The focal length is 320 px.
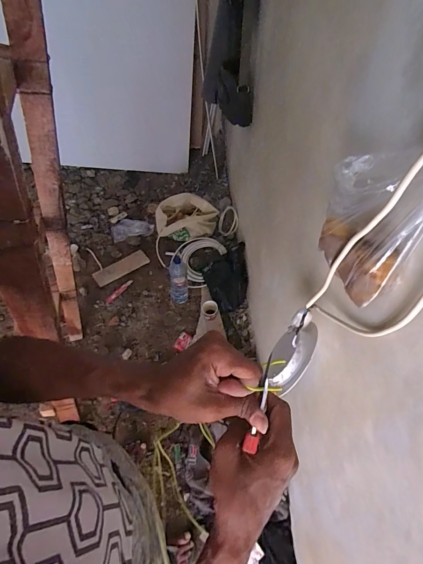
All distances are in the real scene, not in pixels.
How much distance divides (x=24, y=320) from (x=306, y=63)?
3.718ft

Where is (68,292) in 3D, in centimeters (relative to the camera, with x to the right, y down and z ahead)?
(-50.9, 3.0, 117.6)

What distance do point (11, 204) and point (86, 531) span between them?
329 millimetres

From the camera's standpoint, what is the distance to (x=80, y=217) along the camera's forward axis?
1.890 metres

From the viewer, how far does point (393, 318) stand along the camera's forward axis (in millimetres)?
456

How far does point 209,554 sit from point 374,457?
0.368 metres

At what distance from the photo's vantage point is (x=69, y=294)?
46.60 inches

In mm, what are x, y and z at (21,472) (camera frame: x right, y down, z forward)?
(-151, 150, 276)

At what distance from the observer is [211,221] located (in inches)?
70.28

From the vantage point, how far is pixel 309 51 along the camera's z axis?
0.969 metres

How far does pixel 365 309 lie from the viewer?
20.39 inches

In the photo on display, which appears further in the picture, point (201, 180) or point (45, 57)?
point (201, 180)

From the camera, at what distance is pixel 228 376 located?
1.001ft

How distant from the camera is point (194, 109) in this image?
179.9 cm

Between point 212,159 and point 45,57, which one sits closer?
point 45,57

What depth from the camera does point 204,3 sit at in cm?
124.5

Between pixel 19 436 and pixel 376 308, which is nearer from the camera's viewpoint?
pixel 19 436

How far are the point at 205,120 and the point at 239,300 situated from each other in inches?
42.80

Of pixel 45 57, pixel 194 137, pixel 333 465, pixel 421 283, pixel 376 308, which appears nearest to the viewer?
pixel 421 283

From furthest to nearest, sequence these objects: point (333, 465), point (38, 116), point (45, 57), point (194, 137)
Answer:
1. point (194, 137)
2. point (333, 465)
3. point (38, 116)
4. point (45, 57)

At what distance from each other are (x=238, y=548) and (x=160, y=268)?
59.11 inches

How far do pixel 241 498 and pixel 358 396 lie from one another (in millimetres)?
366

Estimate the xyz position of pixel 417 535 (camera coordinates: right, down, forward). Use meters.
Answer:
(0.279, 0.337, 0.445)
